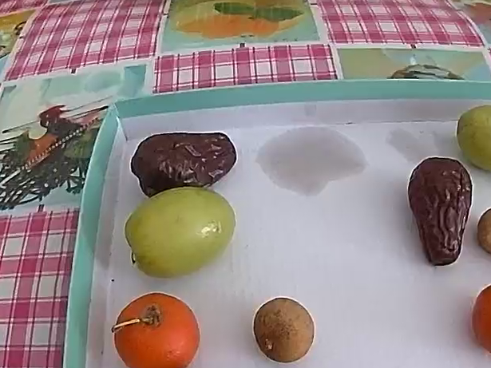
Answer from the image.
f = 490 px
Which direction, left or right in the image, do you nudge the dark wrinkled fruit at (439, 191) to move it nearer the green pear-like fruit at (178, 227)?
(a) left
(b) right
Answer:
(a)
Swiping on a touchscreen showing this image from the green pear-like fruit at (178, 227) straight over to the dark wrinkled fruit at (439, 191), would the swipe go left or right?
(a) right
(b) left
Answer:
(a)
